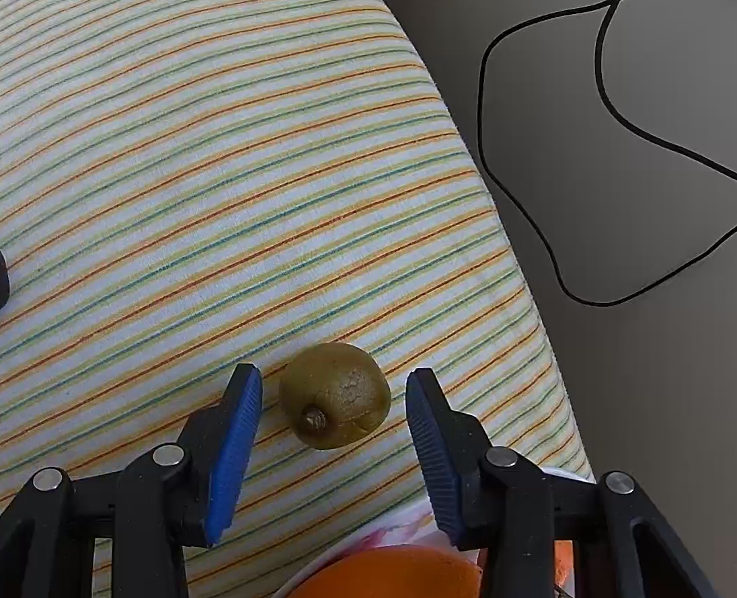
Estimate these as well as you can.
So how far away from us is point 298,290 in this picture, in centimeters? -> Looks like 14.3 cm.
Tell me the distance between point 298,290 and point 142,32. (in centimeters) -> I get 13.1 cm.
How far into the scene is point 191,389, counting from the camera, in centimeters? -> I'd say 12.8 cm.
